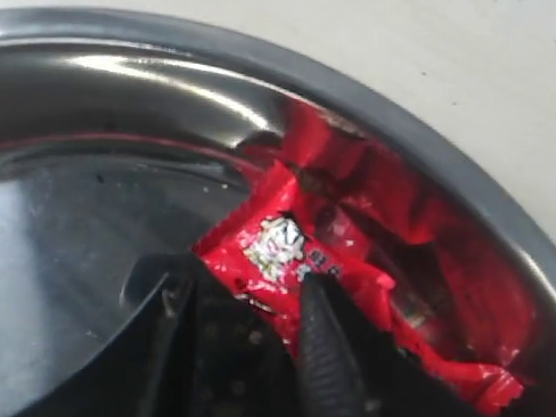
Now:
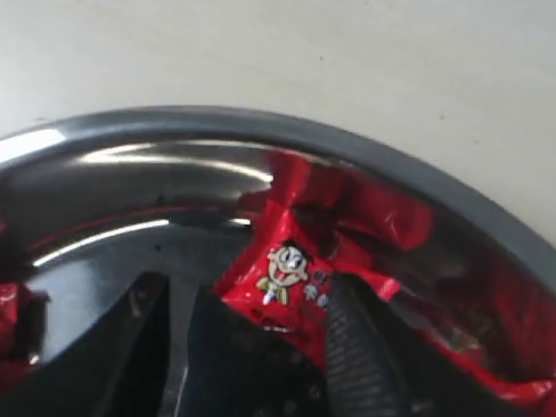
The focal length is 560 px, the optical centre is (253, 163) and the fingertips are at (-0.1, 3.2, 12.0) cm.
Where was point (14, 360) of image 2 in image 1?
out of view
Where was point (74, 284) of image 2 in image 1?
[0, 207]
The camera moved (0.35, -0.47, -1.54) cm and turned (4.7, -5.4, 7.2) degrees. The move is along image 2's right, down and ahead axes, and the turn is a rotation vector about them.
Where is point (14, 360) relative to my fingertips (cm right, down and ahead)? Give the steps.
Same point in image 1: out of view, so can't triangulate
Depth ≈ 14.8 cm
Right of the camera = (x - centre x) × depth / focal length = (14 - 253) × 14.8 / 560 = -6.3 cm
Down from the camera = (y - centre y) × depth / focal length = (360 - 163) × 14.8 / 560 = 5.2 cm
Offset = (right, down, depth) - fingertips = (-6.3, 5.2, 14.8) - (-0.1, 3.2, 12.0) = (-6.2, 2.0, 2.8) cm
Would closing now pinch that exact spot? no
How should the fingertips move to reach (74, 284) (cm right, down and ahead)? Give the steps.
Same point in image 1: (0, 207)
Lens distortion: small
Without the rotation = (0, 207) rotated by (-4.7, 5.4, -7.2) degrees = (69, 279)
Shift in x = 69 - 74 = -5 px, too small to triangulate
Depth ≈ 15.9 cm
Right of the camera = (x - centre x) × depth / focal length = (74 - 253) × 15.9 / 560 = -5.1 cm
Down from the camera = (y - centre y) × depth / focal length = (284 - 163) × 15.9 / 560 = 3.4 cm
Offset = (right, down, depth) - fingertips = (-5.1, 3.4, 15.9) - (-0.1, 3.2, 12.0) = (-5.0, 0.2, 3.9) cm
Would closing now pinch that exact spot? no
